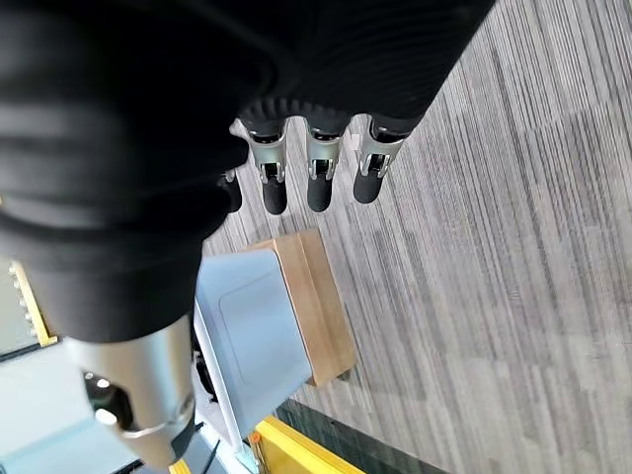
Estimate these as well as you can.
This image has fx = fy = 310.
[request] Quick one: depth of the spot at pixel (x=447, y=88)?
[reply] Estimated at 0.470 m.
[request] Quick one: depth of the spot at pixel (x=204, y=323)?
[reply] Estimated at 0.633 m.
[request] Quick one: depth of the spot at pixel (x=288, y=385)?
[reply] Estimated at 0.769 m.
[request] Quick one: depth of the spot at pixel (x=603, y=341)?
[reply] Estimated at 0.435 m.
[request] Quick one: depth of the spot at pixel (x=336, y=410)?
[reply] Estimated at 1.068 m.
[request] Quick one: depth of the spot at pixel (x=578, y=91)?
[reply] Estimated at 0.369 m.
